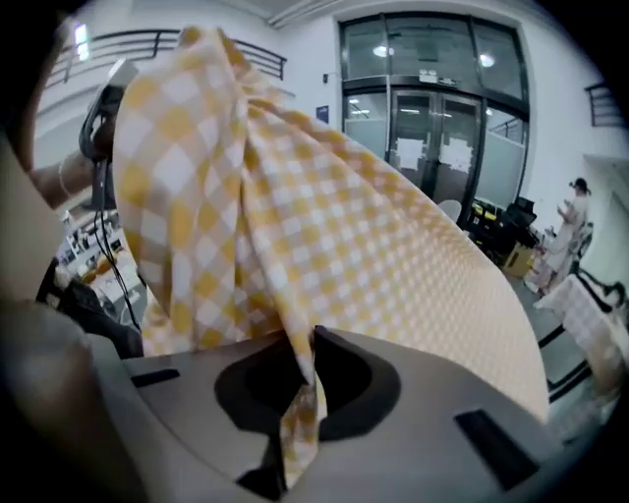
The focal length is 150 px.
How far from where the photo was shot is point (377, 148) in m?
2.368

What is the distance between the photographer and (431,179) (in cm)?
207.5

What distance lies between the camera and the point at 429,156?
191.0cm

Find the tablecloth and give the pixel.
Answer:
[343,245]

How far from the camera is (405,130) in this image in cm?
191.1
